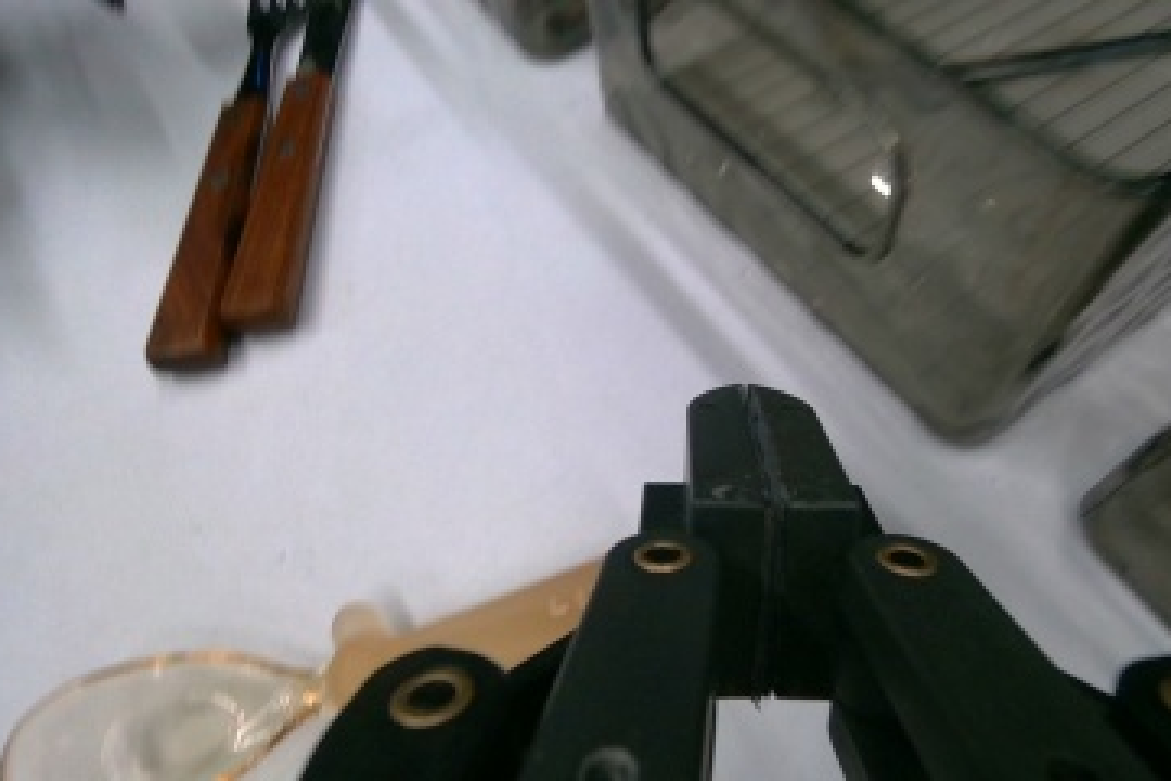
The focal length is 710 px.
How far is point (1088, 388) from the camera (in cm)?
15.8
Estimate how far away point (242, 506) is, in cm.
15.7
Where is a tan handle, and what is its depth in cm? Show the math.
Position in the image: (258, 297)
Edges: (255, 194), (315, 210)
Size in pixels = sqrt((315 - 255)**2 + (210 - 194)**2) = 62 px
True size ~ 1.6 cm
Depth = focal length * true size / size in pixels = 710 * 1.6 / 62 = 18.3 cm
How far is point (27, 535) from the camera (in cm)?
15.7
